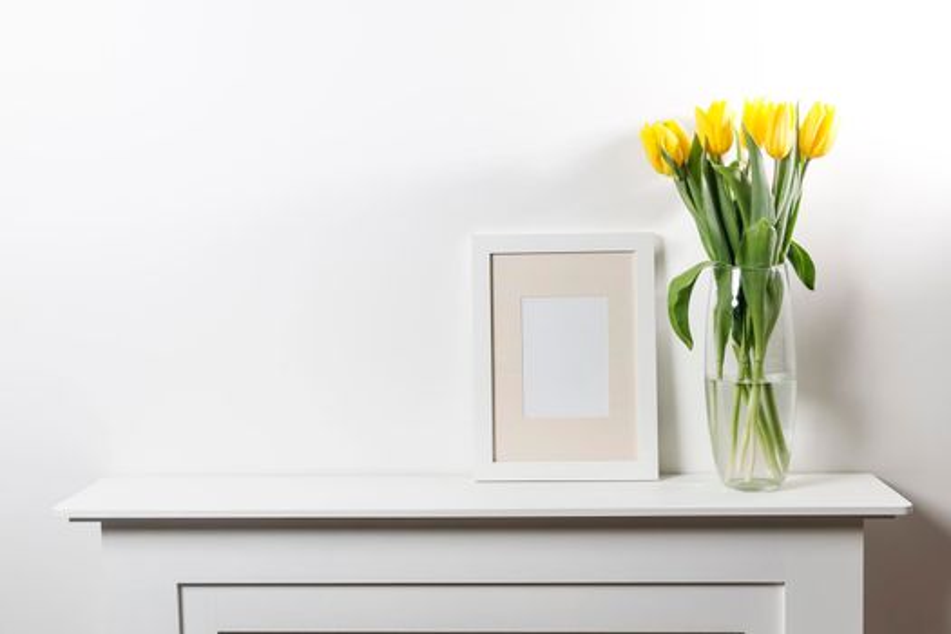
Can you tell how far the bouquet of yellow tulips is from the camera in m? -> 2.33
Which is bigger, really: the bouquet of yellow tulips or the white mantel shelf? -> white mantel shelf
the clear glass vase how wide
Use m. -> 0.12
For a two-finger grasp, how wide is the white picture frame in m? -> 0.25
